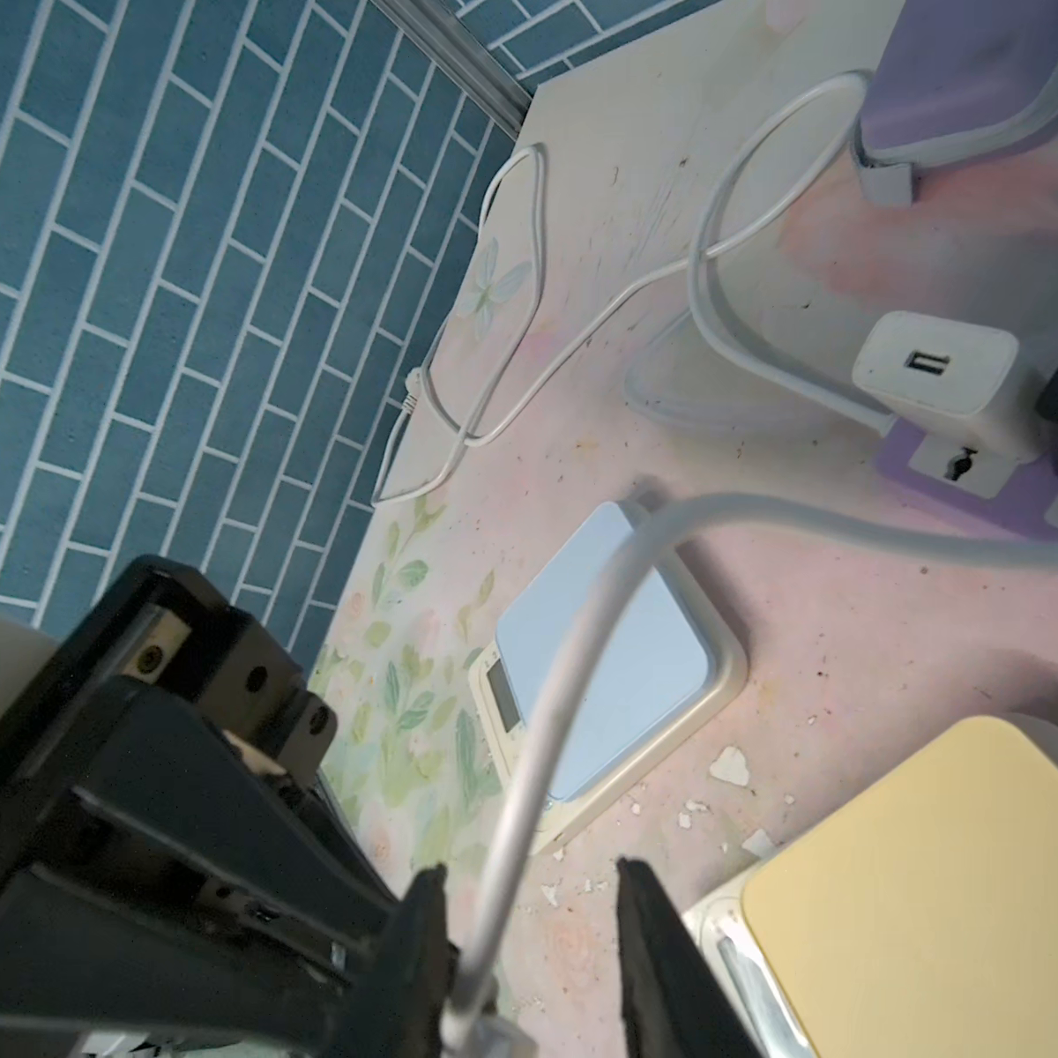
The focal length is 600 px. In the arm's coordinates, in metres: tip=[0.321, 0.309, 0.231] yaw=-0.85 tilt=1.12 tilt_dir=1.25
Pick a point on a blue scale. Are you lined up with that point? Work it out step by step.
Blue scale: at (655, 658)
Where the gripper would land if lowered vertically: (524, 888)
Offset right in the picture ~ -0.094 m (measured parallel to the ground, though from here the point appears right of the landing spot)
Offset up in the picture ~ 0.087 m
Picture right, in the arm's axes = (cos(yaw), sin(yaw)) = (cos(-0.85), sin(-0.85)) = (0.660, -0.751)
Picture up, in the arm's axes = (-sin(yaw), cos(yaw)) = (0.751, 0.660)
Move = offset right * picture right + offset up * picture up = -0.094 * (0.660, -0.751) + 0.087 * (0.751, 0.660) = (0.003, 0.128) m
Goal = tip + move = (0.321, 0.309) + (0.003, 0.128) = (0.324, 0.437) m
Length of the move = sqrt(0.003**2 + 0.128**2) = 0.128 m
Lined up (within 0.02 m)? 0.128 >= 0.02, so no
